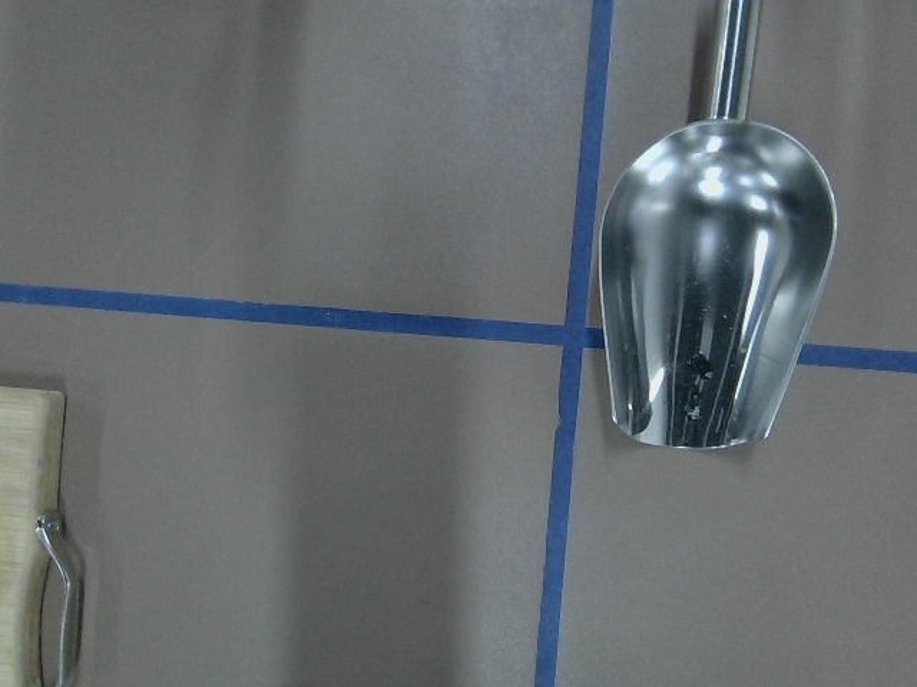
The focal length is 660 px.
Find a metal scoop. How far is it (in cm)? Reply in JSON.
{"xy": [718, 228], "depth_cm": 27.9}
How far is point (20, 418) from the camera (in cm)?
33.1
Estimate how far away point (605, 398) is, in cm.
32.4
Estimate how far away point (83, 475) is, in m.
0.347
